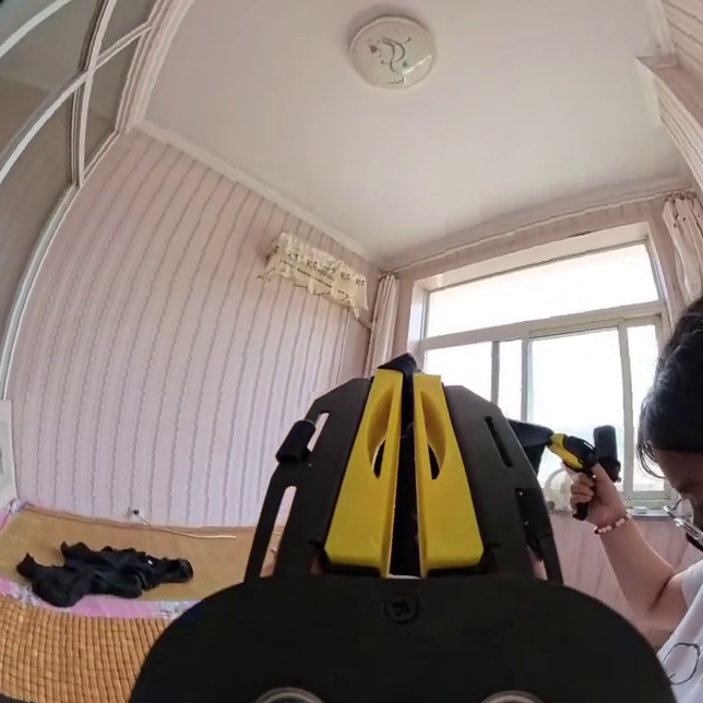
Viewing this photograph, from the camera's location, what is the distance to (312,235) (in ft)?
8.85

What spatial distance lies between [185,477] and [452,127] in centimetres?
282.3

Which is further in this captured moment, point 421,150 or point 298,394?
point 298,394

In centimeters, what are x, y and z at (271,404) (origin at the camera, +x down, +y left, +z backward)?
(38.5, 60.7, -226.5)

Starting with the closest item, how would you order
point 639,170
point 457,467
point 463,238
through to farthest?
point 457,467, point 639,170, point 463,238

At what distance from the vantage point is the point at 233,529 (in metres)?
1.68

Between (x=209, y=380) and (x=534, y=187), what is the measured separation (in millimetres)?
2728

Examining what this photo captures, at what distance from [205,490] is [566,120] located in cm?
332.6

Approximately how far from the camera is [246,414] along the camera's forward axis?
2.13m

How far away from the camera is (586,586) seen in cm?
103.7

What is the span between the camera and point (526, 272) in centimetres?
232.4

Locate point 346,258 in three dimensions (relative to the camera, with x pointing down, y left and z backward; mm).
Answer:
(-899, 65, -2921)

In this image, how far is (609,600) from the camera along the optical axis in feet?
2.94

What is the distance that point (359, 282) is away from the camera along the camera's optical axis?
280.7 cm

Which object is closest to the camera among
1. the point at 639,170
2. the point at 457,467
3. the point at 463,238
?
the point at 457,467

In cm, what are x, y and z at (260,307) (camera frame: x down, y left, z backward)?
(-33.4, 69.6, -230.5)

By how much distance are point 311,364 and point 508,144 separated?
2197 millimetres

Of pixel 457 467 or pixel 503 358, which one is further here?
pixel 503 358

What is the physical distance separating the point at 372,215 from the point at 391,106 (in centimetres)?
106.4

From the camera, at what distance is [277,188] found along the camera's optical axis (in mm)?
2400

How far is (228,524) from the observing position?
1.88 m

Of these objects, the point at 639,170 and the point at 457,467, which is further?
the point at 639,170

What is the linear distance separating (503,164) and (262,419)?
8.293 feet
